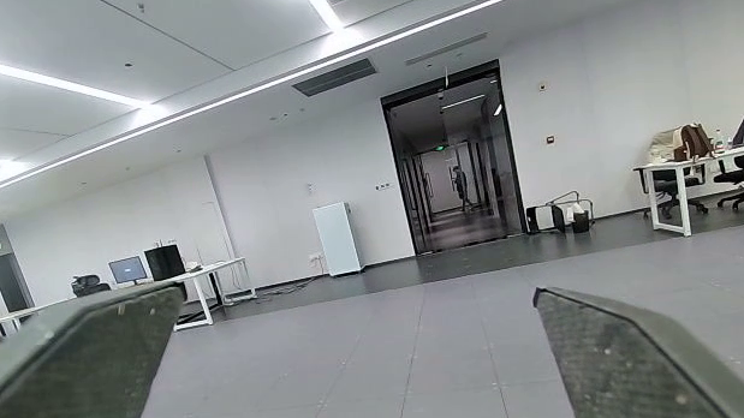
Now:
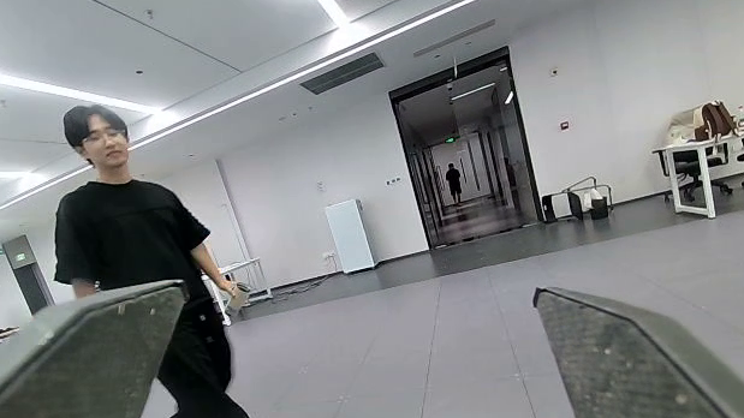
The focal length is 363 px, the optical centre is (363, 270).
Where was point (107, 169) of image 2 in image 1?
moved
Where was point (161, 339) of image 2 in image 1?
on the gripper
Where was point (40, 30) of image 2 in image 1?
[28, 19]
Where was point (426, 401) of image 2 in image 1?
[405, 408]
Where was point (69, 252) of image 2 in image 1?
moved
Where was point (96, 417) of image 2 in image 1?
on the gripper
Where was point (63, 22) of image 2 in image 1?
[52, 11]
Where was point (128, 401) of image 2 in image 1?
on the gripper
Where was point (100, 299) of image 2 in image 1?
on the gripper
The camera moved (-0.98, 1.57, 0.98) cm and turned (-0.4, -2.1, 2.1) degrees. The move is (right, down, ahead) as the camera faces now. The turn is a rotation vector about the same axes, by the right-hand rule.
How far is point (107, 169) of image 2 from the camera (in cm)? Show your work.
Match in image 1: it moved, so can't triangulate
Estimated depth ≈ 118.1 cm
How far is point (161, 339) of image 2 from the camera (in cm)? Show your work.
Match in image 1: it moves with the camera, so can't triangulate
Estimated depth ≈ 8.5 cm
